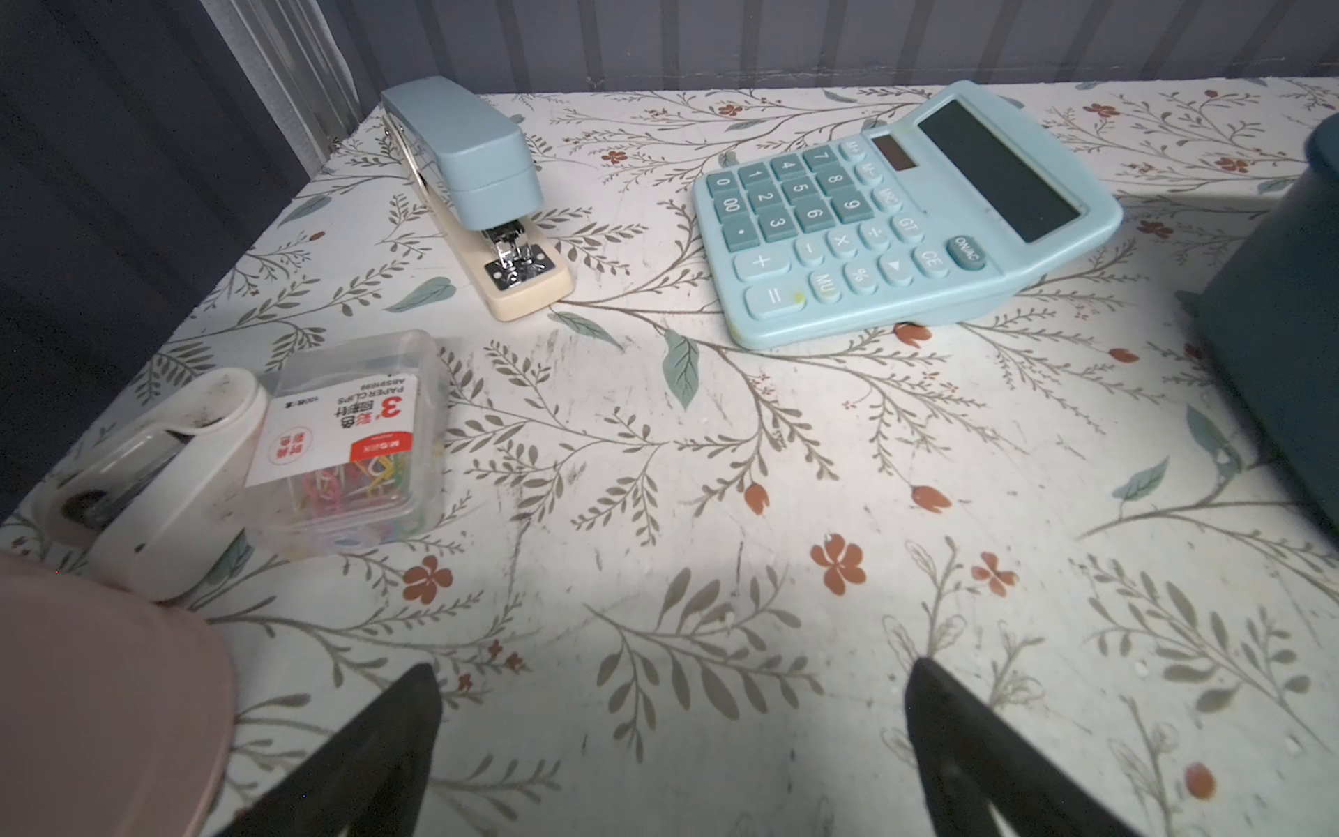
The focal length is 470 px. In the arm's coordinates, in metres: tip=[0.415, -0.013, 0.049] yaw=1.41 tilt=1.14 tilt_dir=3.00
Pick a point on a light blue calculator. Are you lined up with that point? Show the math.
Light blue calculator: at (909, 222)
Going straight down, the gripper lands at: (674, 715)
Error right in the picture ≈ 0.102 m
Error up in the picture ≈ 0.164 m
Picture right, in the arm's axes = (cos(yaw), sin(yaw)) = (cos(1.41), sin(1.41)) = (0.160, 0.987)
Picture up, in the arm's axes = (-sin(yaw), cos(yaw)) = (-0.987, 0.160)
Move = error right × picture right + error up × picture up = 0.102 × (0.160, 0.987) + 0.164 × (-0.987, 0.160) = (-0.146, 0.127) m
Target = tip + move = (0.415, -0.013) + (-0.146, 0.127) = (0.269, 0.114) m
Distance to move = √((-0.146)² + 0.127²) = 0.194 m
Lined up (within 0.02 m)? 0.194 ≥ 0.02, so no
